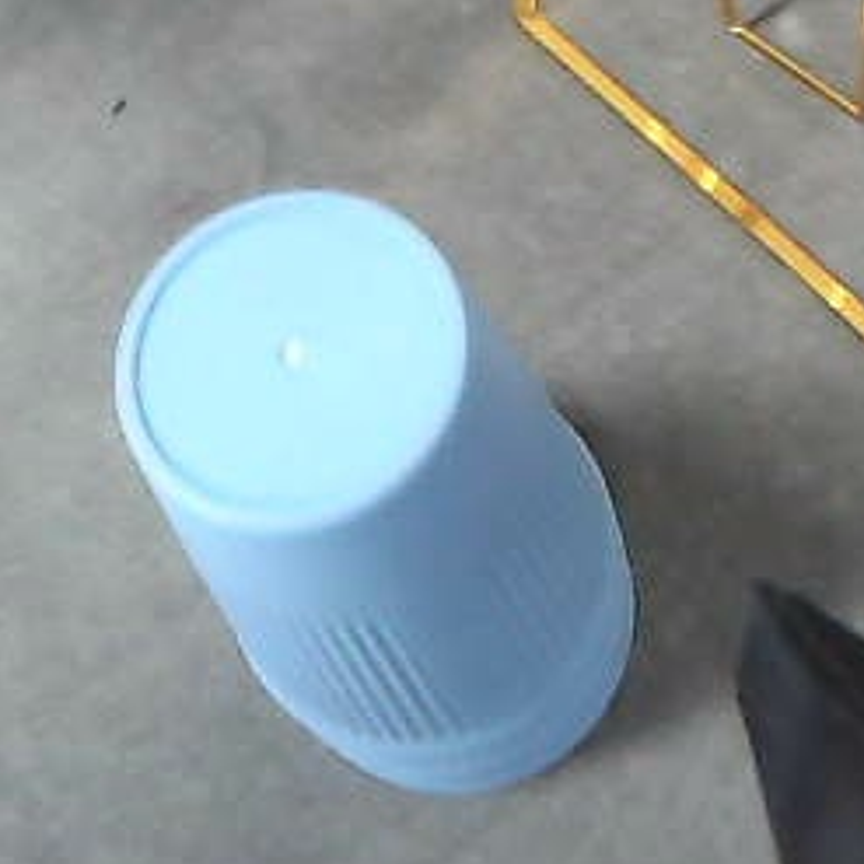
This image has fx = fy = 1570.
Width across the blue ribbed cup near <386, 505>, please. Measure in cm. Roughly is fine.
7 cm.
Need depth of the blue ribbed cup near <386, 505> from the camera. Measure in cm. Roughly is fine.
23 cm.
